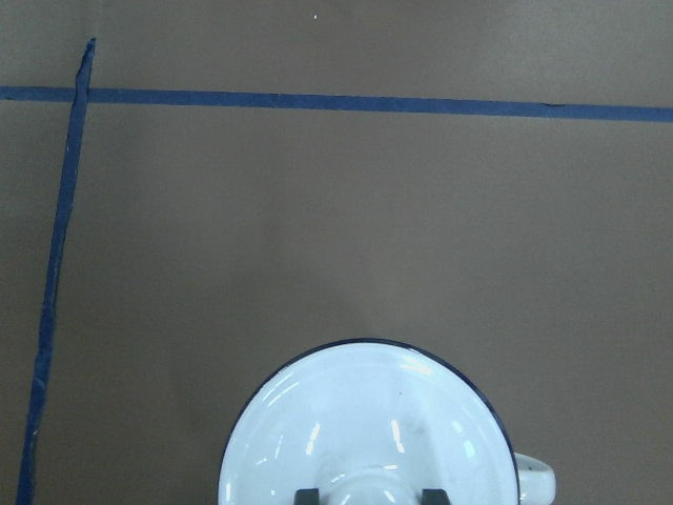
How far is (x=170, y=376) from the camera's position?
0.290 meters

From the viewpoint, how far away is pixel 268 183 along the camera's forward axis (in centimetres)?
30.7

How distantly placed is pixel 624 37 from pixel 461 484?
11.79 inches

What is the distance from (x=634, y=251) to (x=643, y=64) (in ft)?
0.407

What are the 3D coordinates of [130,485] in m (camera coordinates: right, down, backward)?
(-0.118, 0.133, -0.281)

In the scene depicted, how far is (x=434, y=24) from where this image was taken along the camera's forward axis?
322 millimetres

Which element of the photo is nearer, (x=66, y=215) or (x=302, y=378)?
(x=302, y=378)

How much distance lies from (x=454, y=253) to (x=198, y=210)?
0.161m

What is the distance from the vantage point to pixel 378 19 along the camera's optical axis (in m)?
0.323

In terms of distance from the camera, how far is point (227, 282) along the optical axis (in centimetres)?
29.8

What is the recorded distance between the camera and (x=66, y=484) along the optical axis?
28.1 cm

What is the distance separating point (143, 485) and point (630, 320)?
301mm

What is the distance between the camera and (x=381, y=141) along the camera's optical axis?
31.0 cm

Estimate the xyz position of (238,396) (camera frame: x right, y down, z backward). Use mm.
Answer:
(-58, 83, -288)

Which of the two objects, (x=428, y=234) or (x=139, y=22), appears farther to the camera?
(x=139, y=22)

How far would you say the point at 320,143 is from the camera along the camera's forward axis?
0.311 m

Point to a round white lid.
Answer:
(368, 416)

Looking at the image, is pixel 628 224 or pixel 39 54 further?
pixel 39 54
